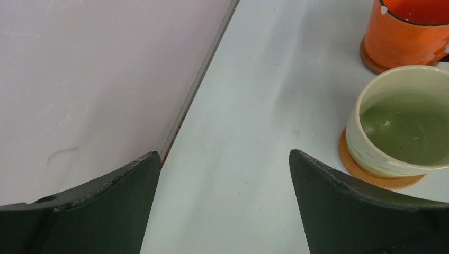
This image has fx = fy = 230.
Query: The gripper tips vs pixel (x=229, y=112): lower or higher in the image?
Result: lower
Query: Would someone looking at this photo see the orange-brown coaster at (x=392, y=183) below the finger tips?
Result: yes
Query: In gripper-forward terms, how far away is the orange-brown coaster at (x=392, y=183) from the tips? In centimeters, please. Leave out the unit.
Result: 2.7
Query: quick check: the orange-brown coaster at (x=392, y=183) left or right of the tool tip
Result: right
